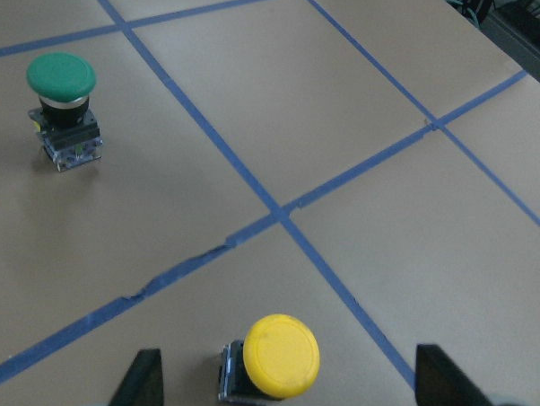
With respect to the gripper tips, the lateral displacement of the green button is 5.0 inches left.
The green button lies ahead of the gripper tips, along the gripper axis, by 4.0 inches.
